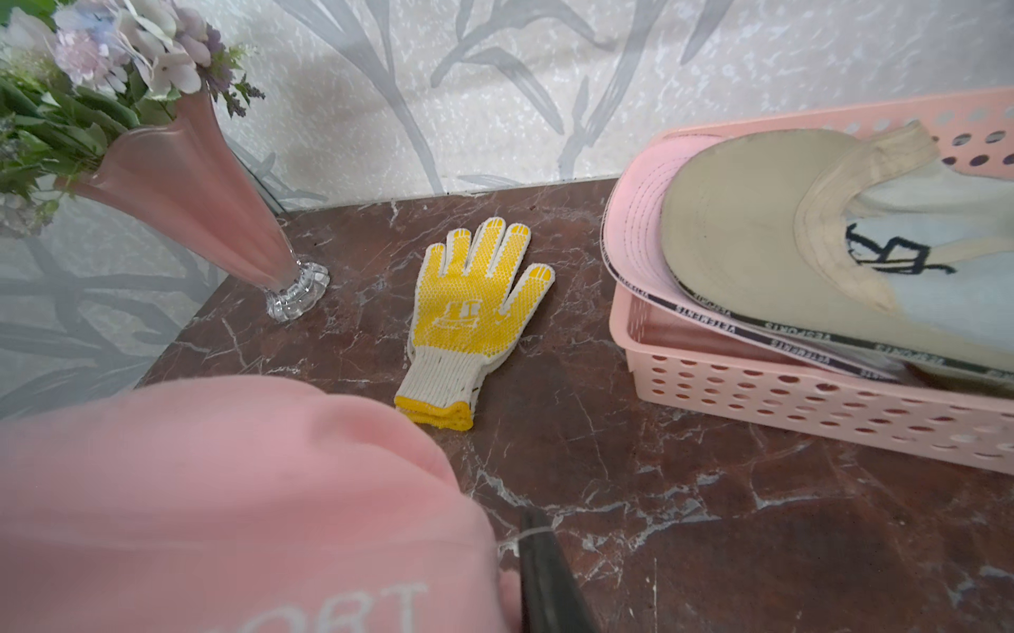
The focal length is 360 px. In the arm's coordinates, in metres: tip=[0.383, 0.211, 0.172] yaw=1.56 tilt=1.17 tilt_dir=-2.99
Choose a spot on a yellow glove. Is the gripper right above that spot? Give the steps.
Yellow glove: pixel (471, 306)
Going straight down, the gripper lands at: (497, 522)
Gap right in the picture ≈ -0.081 m
Gap up in the picture ≈ 0.211 m
Picture right, in the arm's axes = (cos(yaw), sin(yaw)) = (cos(1.56), sin(1.56)) = (0.011, 1.000)
Picture up, in the arm's axes = (-sin(yaw), cos(yaw)) = (-1.000, 0.011)
Move = gap right × picture right + gap up × picture up = -0.081 × (0.011, 1.000) + 0.211 × (-1.000, 0.011) = (-0.212, -0.079) m
Target = tip + move = (0.383, 0.211) + (-0.212, -0.079) = (0.171, 0.132) m
Distance to move = √((-0.212)² + (-0.079)²) = 0.226 m
Lined up (within 0.02 m)? 0.226 ≥ 0.02, so no
